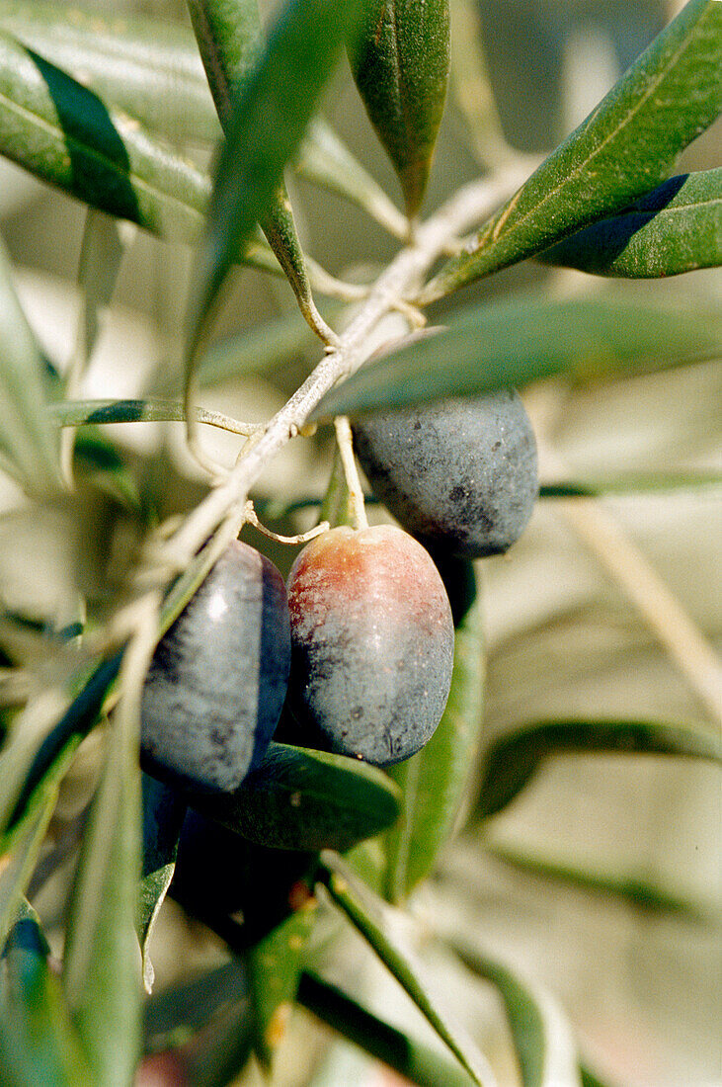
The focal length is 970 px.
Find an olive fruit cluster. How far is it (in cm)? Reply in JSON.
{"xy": [343, 608], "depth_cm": 8.1}
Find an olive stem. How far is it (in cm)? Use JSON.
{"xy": [347, 349], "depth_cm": 9.1}
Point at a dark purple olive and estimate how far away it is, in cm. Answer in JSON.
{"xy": [219, 677], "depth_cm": 7.5}
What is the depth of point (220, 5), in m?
0.080
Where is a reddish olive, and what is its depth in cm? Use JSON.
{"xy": [368, 642], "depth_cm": 8.0}
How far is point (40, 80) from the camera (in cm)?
9.4
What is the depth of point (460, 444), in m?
0.087
